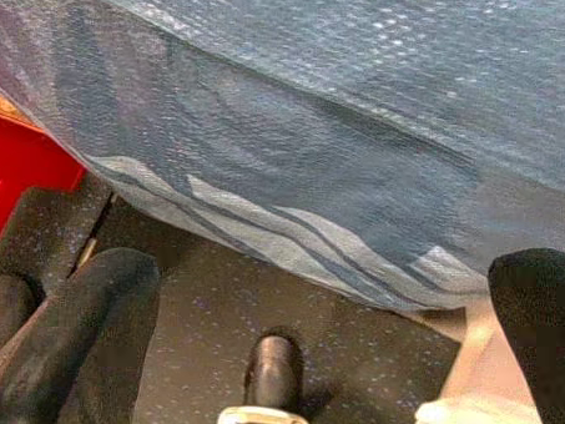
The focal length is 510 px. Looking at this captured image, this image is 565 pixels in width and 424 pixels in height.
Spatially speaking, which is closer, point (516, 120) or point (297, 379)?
point (516, 120)

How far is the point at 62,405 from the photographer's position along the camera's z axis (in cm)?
5.8

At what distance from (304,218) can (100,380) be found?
20.3cm

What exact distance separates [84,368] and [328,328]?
0.577m

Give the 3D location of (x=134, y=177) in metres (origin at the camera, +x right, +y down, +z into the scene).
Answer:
(-0.091, -0.021, 0.306)

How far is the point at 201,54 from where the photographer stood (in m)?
0.153

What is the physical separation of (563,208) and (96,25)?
163 mm

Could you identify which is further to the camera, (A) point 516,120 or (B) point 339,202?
(B) point 339,202

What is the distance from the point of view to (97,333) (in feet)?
0.219

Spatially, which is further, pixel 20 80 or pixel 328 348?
pixel 328 348

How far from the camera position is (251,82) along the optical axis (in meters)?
0.156

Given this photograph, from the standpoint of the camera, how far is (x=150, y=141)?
23.9 cm

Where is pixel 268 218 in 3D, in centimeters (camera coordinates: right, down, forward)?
(-0.8, 0.4, 28.9)

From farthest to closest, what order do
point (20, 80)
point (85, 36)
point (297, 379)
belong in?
point (297, 379) > point (20, 80) > point (85, 36)

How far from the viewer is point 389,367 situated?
61.8cm

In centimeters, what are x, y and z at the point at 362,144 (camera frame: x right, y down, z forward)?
(2.6, -2.2, 16.7)

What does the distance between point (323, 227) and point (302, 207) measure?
0.078 ft

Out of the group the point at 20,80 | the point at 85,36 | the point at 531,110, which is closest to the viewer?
the point at 531,110

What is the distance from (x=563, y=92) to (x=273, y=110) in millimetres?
83

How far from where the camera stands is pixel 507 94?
4.98 inches

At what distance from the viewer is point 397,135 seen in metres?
0.153

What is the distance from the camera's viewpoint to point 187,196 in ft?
0.977

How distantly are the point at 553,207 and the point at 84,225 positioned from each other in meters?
0.575
